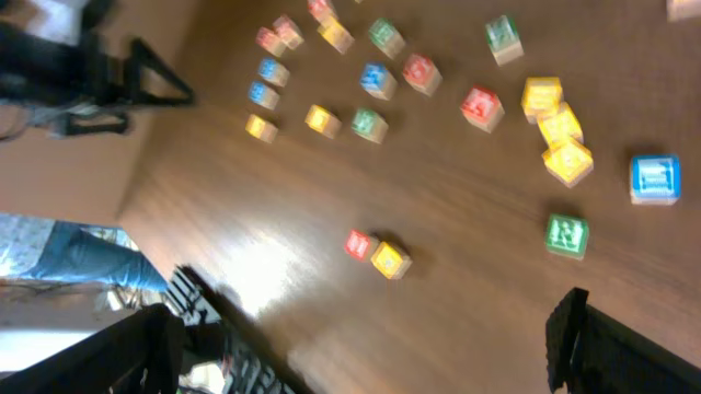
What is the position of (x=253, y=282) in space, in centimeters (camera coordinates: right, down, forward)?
(-15.6, 14.5, 58.9)

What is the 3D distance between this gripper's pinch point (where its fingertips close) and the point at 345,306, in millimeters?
406

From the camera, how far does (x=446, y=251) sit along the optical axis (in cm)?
42.2

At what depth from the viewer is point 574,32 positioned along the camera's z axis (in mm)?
389

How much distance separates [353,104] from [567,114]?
291 mm

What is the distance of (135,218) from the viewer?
852mm

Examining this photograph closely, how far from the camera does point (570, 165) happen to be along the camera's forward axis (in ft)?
1.123

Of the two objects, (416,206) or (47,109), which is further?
(416,206)

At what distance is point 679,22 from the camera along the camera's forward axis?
33.9cm

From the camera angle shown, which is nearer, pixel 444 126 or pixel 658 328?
pixel 658 328

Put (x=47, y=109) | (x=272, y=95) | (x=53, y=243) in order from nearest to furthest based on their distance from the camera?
(x=47, y=109)
(x=272, y=95)
(x=53, y=243)

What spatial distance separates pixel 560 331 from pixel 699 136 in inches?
14.05

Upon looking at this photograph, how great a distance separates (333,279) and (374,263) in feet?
0.227

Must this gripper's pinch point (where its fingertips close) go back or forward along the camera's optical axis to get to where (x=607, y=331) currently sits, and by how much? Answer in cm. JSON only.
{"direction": "back", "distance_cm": 2.0}

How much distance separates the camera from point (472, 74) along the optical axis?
1.461 feet

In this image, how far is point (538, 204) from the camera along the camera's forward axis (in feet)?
1.237

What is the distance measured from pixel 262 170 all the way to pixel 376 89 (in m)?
0.253

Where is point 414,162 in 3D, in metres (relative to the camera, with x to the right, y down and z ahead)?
(0.088, -0.044, 0.467)

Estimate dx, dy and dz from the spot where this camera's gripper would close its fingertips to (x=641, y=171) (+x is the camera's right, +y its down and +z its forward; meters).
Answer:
(0.258, -0.056, 0.214)

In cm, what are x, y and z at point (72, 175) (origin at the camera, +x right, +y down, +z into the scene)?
(-63.3, -4.6, 81.2)

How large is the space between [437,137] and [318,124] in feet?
0.595

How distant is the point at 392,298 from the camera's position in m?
0.449

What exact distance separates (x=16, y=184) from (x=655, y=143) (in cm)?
106.9

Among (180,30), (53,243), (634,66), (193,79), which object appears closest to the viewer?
(634,66)

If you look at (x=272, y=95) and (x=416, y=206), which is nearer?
(x=416, y=206)

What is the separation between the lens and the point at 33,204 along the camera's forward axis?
77.5 centimetres

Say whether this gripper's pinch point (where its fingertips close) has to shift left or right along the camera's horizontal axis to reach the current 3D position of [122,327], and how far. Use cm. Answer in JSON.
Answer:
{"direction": "left", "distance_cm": 4.8}
